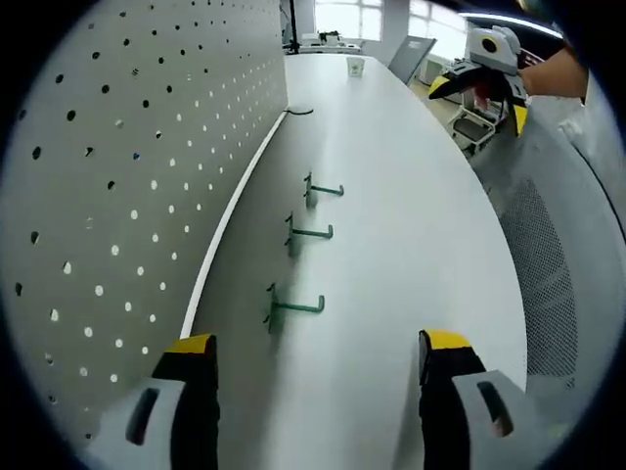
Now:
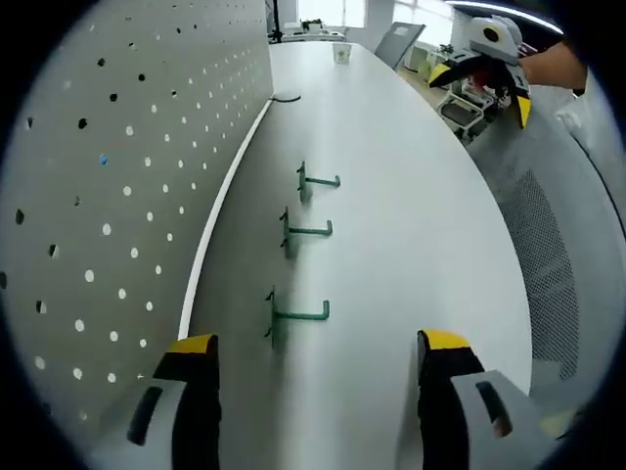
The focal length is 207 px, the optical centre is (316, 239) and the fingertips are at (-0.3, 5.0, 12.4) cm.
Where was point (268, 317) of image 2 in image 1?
[268, 306]
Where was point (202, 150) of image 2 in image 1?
[219, 156]
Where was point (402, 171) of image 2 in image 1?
[403, 182]
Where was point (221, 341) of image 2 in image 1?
[220, 339]
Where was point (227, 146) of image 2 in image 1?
[242, 154]
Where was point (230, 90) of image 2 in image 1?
[246, 103]
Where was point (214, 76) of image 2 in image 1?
[232, 90]
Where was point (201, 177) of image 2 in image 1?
[216, 181]
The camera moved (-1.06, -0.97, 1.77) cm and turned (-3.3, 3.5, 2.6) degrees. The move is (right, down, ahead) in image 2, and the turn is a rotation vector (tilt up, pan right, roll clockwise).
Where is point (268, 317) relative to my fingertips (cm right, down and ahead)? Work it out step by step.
In image 1: (268, 306)
Lens distortion: small
Without the rotation = (268, 306) rotated by (3.3, -3.5, -2.6) degrees = (258, 296)
Parallax in y = 296 - 317 = -21 px
Pixels from centre = 296 - 239 = 57 px
Depth = (focal length · move down - pixels from centre · move ahead) / parallax = (207 · (-0.97) - 57 · 1.77) / (-21) = (-200.79 - 100.89) / (-21) = -301.68 / (-21) = 14.4 cm
Right of the camera ≈ -3.5 cm
Down from the camera ≈ 5.8 cm
Offset = (right, down, depth) - fingertips = (-3.5, 5.8, 14.4) - (-0.3, 5.0, 12.4) = (-3.2, 0.8, 2.0) cm
Is that point where the fingertips would close? no
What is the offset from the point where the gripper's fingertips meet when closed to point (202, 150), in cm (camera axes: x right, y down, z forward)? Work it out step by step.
In image 1: (219, 156)
Lens distortion: too large to triangulate
Estimated depth ≈ 15.4 cm
Right of the camera ≈ -10.2 cm
Down from the camera ≈ -8.1 cm
Offset = (right, down, depth) - fingertips = (-10.2, -8.1, 15.4) - (-0.3, 5.0, 12.4) = (-9.9, -13.1, 3.0) cm
Is that point where the fingertips would close? no
